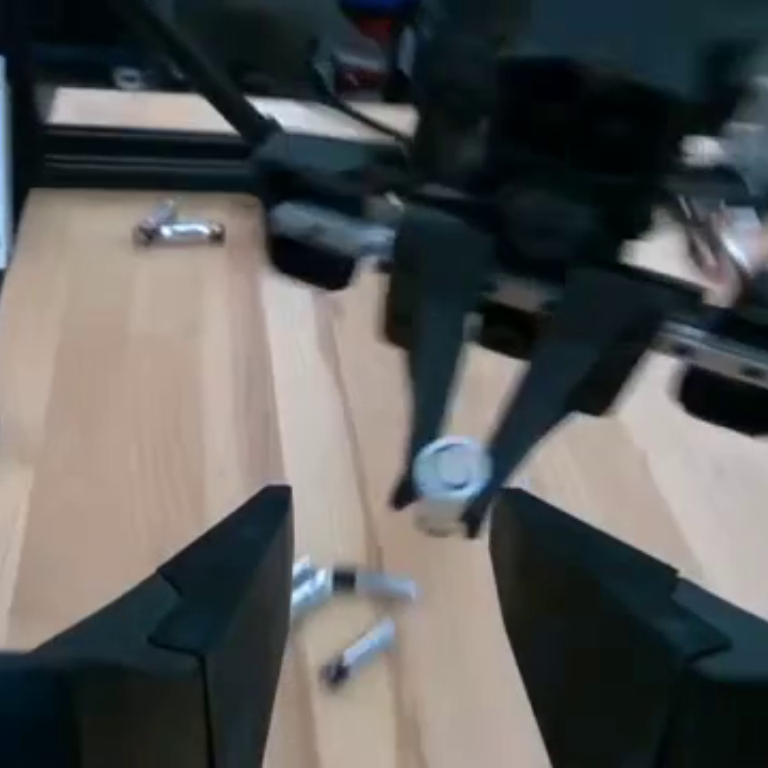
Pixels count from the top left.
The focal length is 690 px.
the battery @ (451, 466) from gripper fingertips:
5 cm
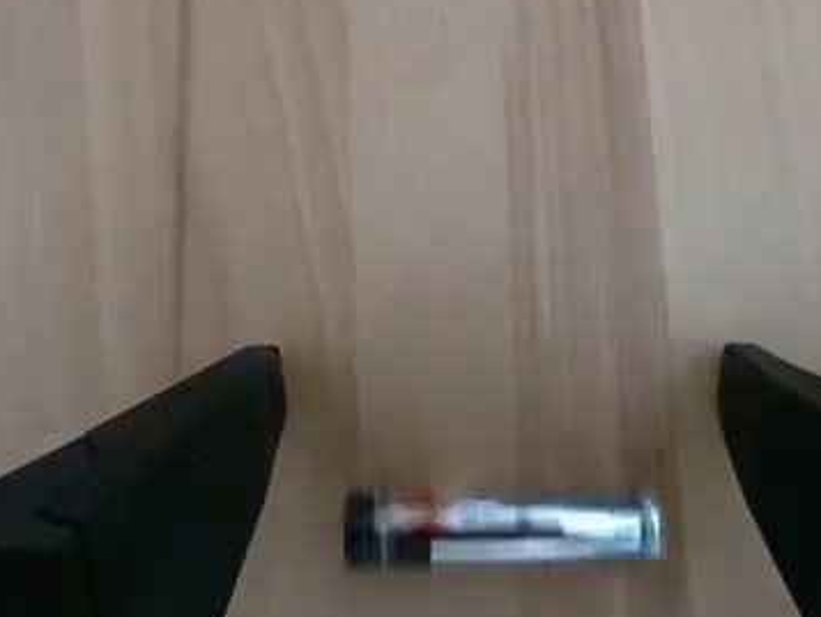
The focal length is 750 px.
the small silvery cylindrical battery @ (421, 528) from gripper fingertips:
3 cm
